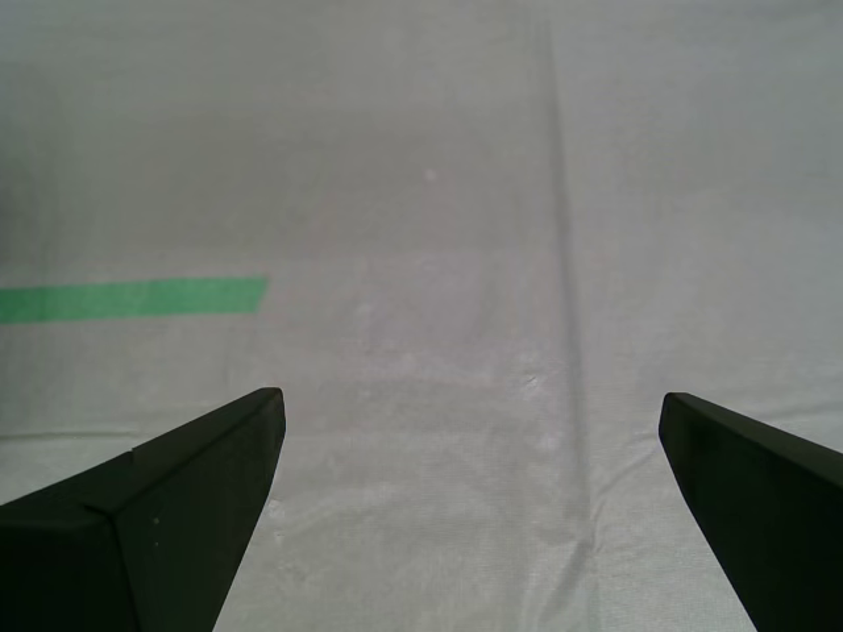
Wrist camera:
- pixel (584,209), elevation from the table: 0.000 metres
